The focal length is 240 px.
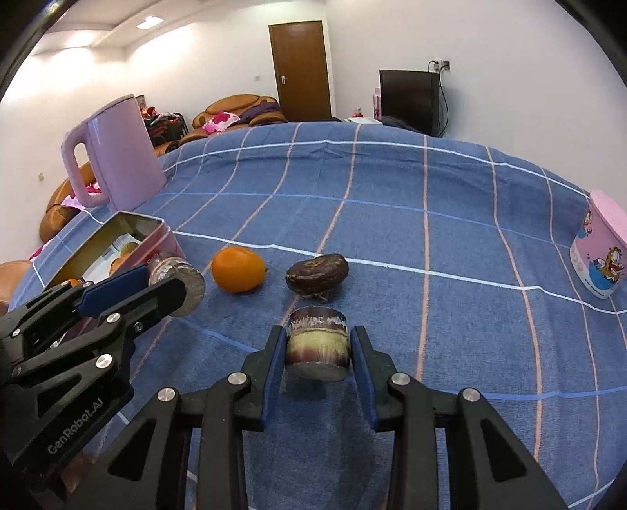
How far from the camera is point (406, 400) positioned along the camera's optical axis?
65 millimetres

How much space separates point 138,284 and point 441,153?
0.318 meters

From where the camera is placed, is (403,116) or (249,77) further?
(249,77)

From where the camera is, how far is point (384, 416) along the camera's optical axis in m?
0.063

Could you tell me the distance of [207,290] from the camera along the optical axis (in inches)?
7.07

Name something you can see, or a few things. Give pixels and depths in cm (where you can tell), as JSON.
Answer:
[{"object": "cloth", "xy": [431, 243], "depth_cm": 19.4}, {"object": "pink cup", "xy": [599, 251]}]

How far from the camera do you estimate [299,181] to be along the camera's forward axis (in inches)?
11.20

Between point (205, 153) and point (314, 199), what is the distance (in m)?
0.250

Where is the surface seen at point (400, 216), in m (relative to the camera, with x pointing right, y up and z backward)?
(0.084, 0.053, -0.225)

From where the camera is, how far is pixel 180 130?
2.883 metres

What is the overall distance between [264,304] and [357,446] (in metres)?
0.111

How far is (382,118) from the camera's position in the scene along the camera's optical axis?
1704 mm

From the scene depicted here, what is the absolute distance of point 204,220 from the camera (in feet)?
0.847

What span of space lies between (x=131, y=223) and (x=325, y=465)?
321 mm

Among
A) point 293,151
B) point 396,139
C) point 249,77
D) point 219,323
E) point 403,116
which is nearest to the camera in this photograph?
point 219,323

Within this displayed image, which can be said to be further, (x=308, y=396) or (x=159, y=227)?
(x=159, y=227)

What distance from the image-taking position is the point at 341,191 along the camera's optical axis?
0.865ft

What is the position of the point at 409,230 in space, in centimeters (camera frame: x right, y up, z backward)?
(8.6, 3.6, -20.9)
